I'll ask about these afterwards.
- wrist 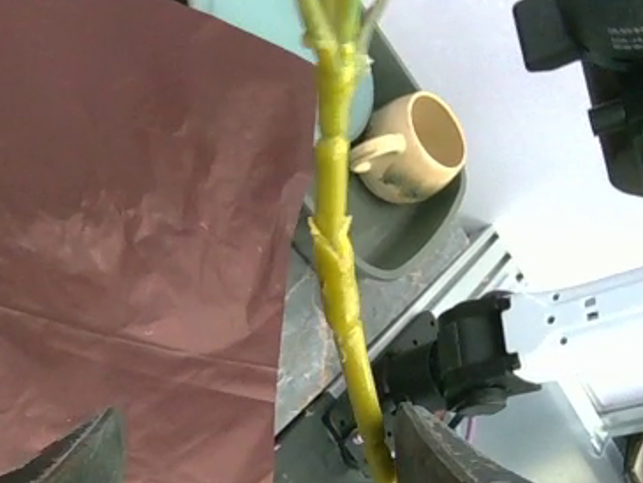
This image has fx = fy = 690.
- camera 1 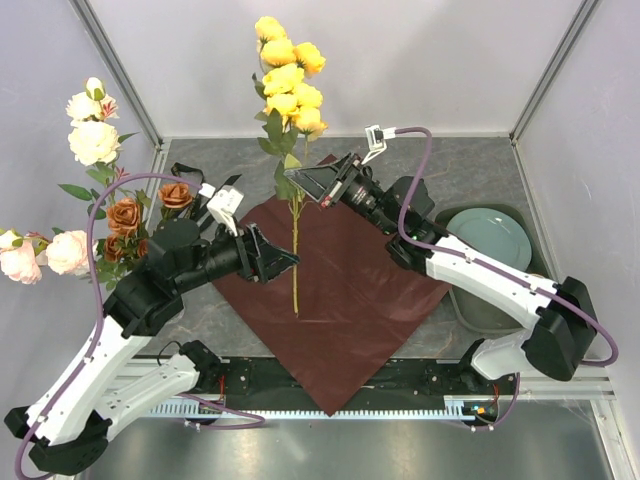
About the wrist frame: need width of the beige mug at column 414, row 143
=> 0.118m.
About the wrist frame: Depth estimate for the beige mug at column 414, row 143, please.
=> 0.643m.
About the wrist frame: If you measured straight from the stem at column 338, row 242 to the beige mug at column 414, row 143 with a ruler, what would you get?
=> 0.560m.
